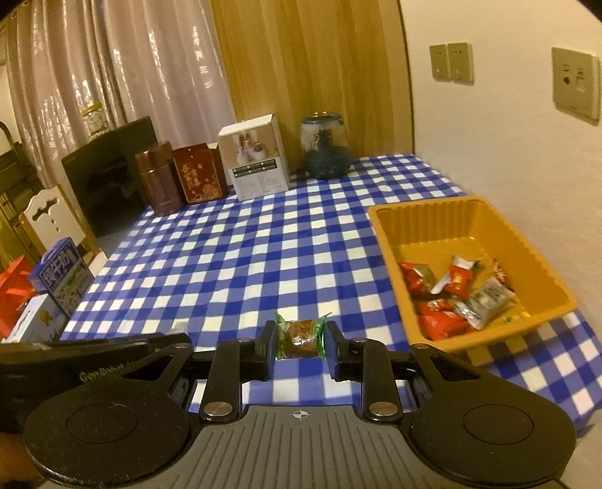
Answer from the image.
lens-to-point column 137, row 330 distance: 39 centimeters
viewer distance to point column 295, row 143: 76 centimeters
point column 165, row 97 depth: 132 centimeters
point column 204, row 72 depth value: 127 centimeters
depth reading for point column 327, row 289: 40 centimeters
